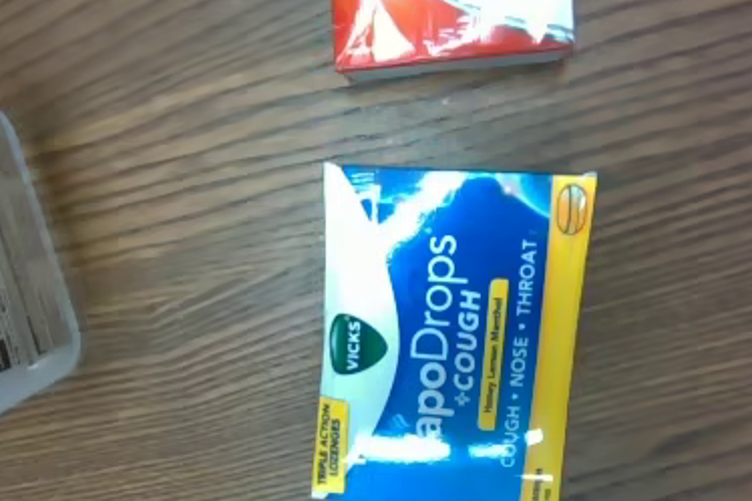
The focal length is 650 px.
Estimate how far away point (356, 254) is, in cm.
20.4
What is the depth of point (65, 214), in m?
0.257
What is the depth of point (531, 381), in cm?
20.0
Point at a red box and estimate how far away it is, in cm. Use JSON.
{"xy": [451, 5], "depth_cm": 19.1}
